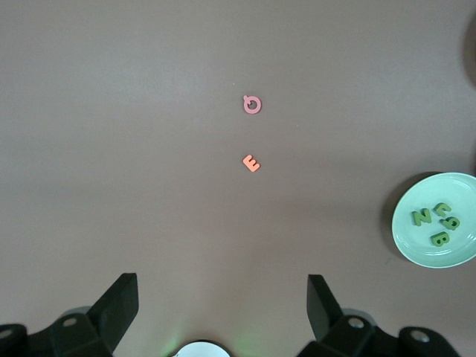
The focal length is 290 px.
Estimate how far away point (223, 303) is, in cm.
65.8
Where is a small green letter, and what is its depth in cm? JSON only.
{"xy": [419, 217], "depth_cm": 57.4}
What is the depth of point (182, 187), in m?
0.60
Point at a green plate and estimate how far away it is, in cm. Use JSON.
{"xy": [454, 189], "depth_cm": 56.4}
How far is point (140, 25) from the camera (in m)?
0.54
